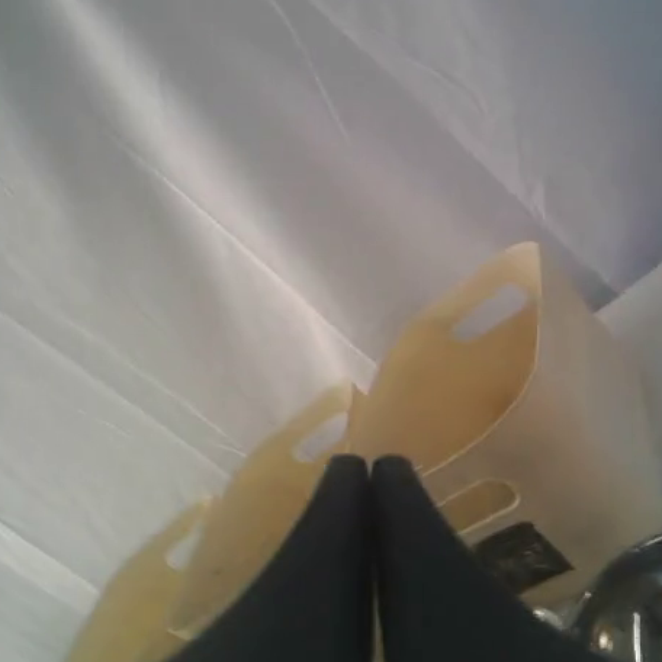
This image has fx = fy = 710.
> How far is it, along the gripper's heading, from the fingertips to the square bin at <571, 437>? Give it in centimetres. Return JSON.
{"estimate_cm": 23.6}
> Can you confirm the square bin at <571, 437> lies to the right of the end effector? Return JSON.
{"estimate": true}
